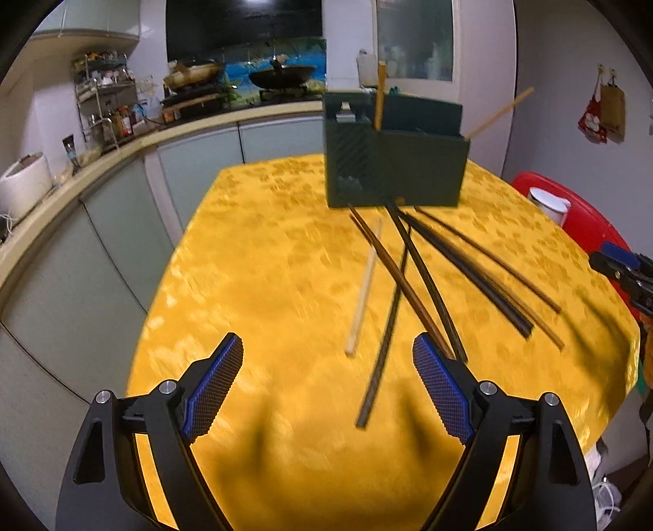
Does point (x=274, y=117) sit beyond the 2000 millimetres mark from the camera? (yes/no) -> no
What distance is point (x=345, y=411) from the camera at? -> Close to 150 millimetres.
What's the straight distance from point (x=274, y=117) over to point (x=233, y=112)? -> Estimated: 160 millimetres.
